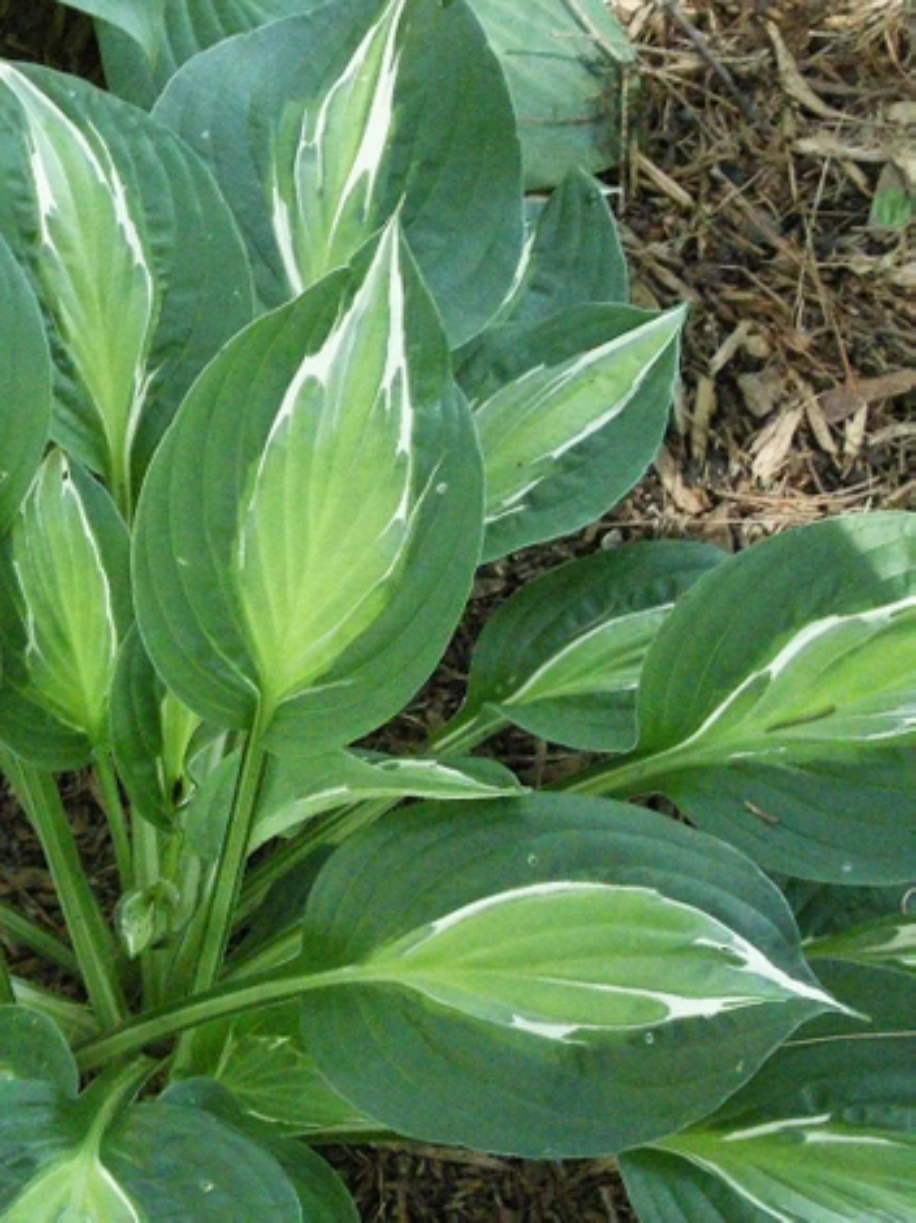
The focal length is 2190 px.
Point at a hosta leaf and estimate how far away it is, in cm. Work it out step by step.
Pixel: (542, 974)
Edges: (297, 969), (813, 979)
Apparent size = sqrt((813 - 297)**2 + (979 - 969)**2) = 516 px
Real size ~ 12.2 cm
Depth = focal length * real size / apparent size = 2190 * 12.2 / 516 = 51.8 cm
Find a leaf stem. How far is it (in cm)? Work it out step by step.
Pixel: (206, 1010)
Edges: (76, 1055), (350, 969)
Apparent size = sqrt((350 - 76)**2 + (1055 - 969)**2) = 287 px
Real size ~ 7.4 cm
Depth = focal length * real size / apparent size = 2190 * 7.4 / 287 = 56.5 cm
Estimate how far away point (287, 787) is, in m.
0.563
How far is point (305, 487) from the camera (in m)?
0.494
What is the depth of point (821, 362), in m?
0.770
